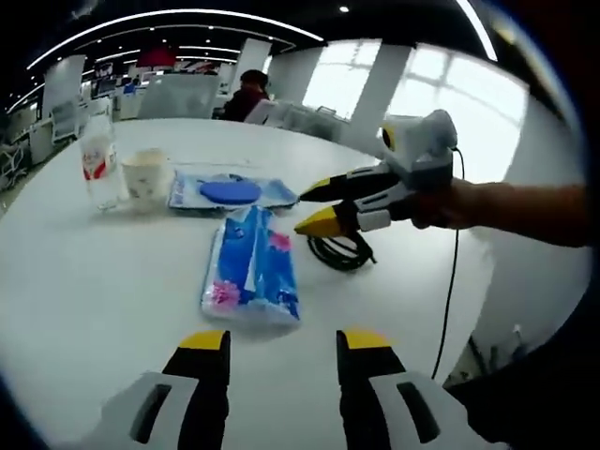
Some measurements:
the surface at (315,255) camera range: 28.0 cm.
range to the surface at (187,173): 34.8 cm.
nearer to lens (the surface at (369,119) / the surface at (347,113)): The surface at (369,119).
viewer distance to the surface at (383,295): 25.7 cm.
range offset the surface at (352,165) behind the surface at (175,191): 47.7 cm.
